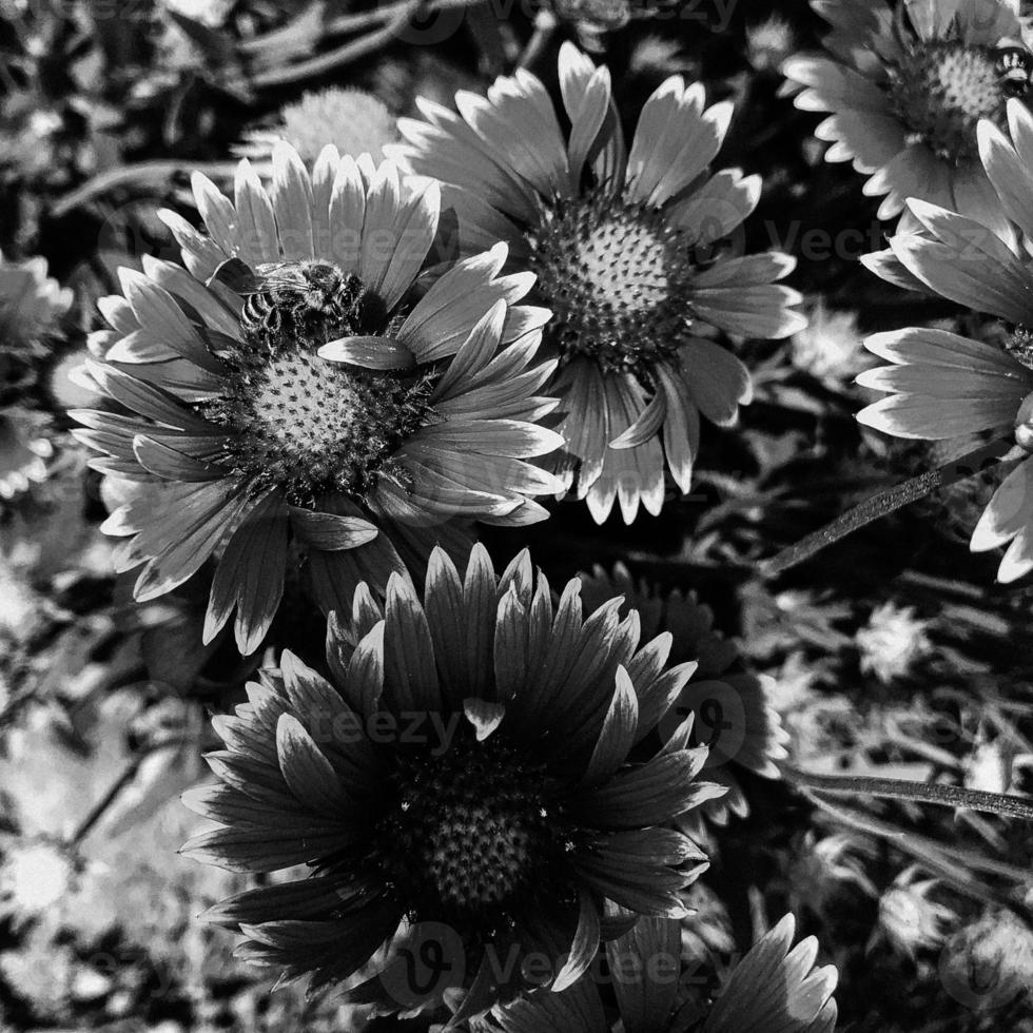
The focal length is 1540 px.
| distance from camera to the flower at <454, 790> (m) | 0.190 |
| pixel <1008, 288> distance from viewpoint (m) | 0.189 |
| d(the flower at <454, 790>, pixel <1008, 288>) (m) | 0.092 |
| larger camera distance pixel <913, 353> or pixel <67, 592> | pixel <67, 592> |
